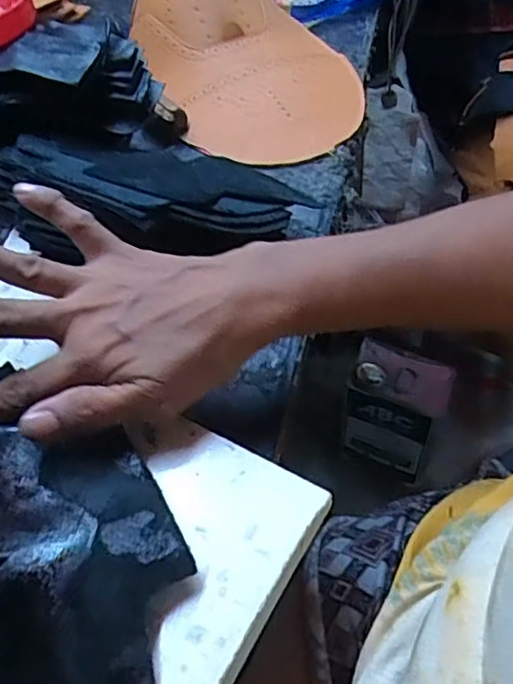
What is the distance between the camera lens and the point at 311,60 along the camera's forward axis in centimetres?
55.0

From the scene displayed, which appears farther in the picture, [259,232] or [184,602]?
[259,232]

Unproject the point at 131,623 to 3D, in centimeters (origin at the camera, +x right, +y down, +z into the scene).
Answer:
(-4.8, 10.5, 25.8)

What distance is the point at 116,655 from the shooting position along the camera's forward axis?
0.253 metres

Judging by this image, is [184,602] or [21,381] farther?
[21,381]

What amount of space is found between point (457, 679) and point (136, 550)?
12.7 cm

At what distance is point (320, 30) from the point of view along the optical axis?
631 mm

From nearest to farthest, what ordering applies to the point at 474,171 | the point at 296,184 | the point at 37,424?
the point at 37,424 < the point at 296,184 < the point at 474,171

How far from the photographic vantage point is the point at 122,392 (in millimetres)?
292

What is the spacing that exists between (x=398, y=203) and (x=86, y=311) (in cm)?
97.9

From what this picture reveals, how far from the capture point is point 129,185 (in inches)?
14.65

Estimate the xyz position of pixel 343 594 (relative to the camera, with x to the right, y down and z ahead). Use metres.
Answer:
(0.044, 0.125, 0.340)

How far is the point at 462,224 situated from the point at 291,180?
176 mm

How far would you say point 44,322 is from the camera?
1.001 feet

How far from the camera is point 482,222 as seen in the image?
33.6 centimetres

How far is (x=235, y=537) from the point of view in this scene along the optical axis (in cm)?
28.7

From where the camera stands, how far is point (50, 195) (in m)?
0.327

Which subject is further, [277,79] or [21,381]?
[277,79]

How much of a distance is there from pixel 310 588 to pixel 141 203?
225 millimetres

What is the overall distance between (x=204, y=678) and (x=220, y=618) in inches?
0.83

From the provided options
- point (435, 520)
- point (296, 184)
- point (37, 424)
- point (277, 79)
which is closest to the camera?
point (37, 424)

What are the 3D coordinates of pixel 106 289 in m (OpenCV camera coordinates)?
(-0.074, -0.027, 0.314)

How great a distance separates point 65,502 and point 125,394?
5.1cm
